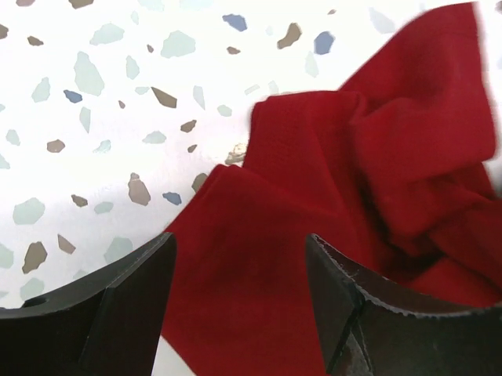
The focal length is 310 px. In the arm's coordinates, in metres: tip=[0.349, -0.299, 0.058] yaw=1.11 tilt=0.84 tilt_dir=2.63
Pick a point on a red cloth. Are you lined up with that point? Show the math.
Red cloth: pixel (370, 166)
Going straight down, the gripper lands at: (238, 231)
Offset right in the picture ≈ 0.077 m
Offset up in the picture ≈ 0.039 m
Picture right, in the arm's axes = (cos(yaw), sin(yaw)) = (cos(1.11), sin(1.11)) = (0.445, 0.896)
Picture up, in the arm's axes = (-sin(yaw), cos(yaw)) = (-0.896, 0.445)
Move = offset right × picture right + offset up × picture up = 0.077 × (0.445, 0.896) + 0.039 × (-0.896, 0.445) = (-0.001, 0.086) m
Goal = tip + move = (0.349, -0.299) + (-0.001, 0.086) = (0.348, -0.213) m
Length of the move = √((-0.001)² + 0.086²) = 0.086 m
Lined up (within 0.02 m)? 0.086 ≥ 0.02, so no
